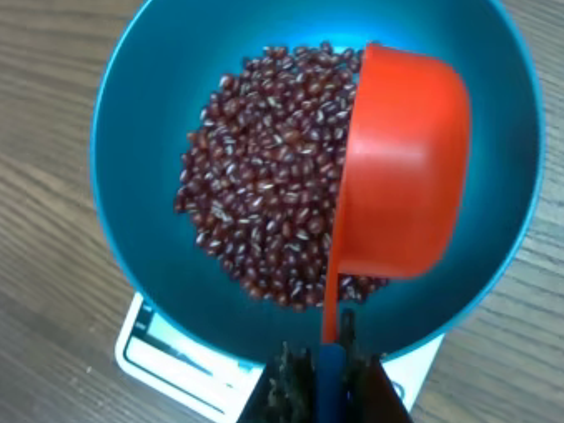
Operator: Farther one, the point at (197, 298) or the point at (388, 197)?
Robot: The point at (197, 298).
Operator: Let me check the distance from the point at (55, 407) to the point at (197, 298). (in cm) Roughly is fine.
Robot: 16 centimetres.
Operator: What's the camera depth reading for the point at (218, 187)? (in cm) Roughly is fine.
Robot: 25 centimetres.
Operator: how much behind the point at (474, 172) is the point at (55, 407)
(in cm) Roughly is fine.
Robot: 10 centimetres.
Operator: I need to know if the point at (223, 192) is closer than 18 centimetres to the camera. (Y/N)
Robot: N.
